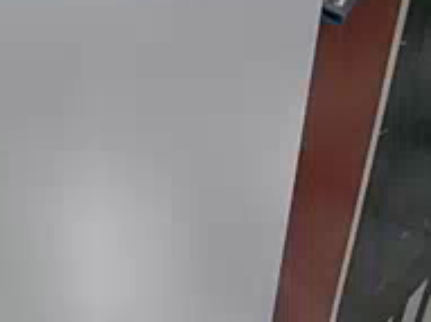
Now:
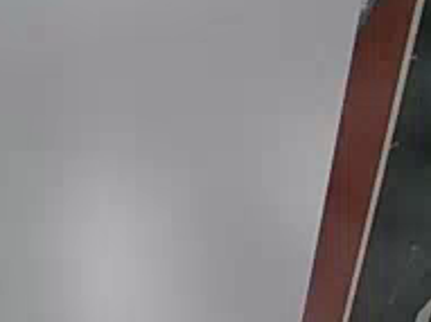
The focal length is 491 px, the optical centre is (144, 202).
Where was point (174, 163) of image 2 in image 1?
[129, 143]
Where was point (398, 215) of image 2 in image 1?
[388, 201]
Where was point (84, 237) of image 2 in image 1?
[35, 218]
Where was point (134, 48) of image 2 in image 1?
[79, 25]
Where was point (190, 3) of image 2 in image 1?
out of view
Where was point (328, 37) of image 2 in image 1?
[291, 16]
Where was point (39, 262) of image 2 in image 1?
out of view
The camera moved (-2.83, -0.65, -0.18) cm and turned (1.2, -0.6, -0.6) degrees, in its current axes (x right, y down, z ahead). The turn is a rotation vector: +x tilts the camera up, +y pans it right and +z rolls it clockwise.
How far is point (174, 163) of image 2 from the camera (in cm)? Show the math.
In image 1: (129, 143)
Lens distortion: small
With the camera's turn undone = (129, 143) rotated by (-1.2, 0.6, 0.6) degrees = (135, 153)
Disparity in x = 135 - 174 = -39 px
Pixels from centre = 135 - 144 = -9 px
Depth = (focal length * move right - pixels from centre * move ahead) / disparity = (491 * (-2.83) - (-9) * (-0.18)) / (-39) = (-1389.53 - 1.62) / (-39) = -1391.15 / (-39) = 35.7 cm
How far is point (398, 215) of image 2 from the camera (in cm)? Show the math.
In image 1: (388, 201)
Lens distortion: small
With the camera's turn undone = (388, 201) rotated by (-1.2, 0.6, 0.6) degrees = (394, 214)
Disparity in x = 394 - 398 = -4 px, too small to triangulate
Depth ~ 339.0 cm
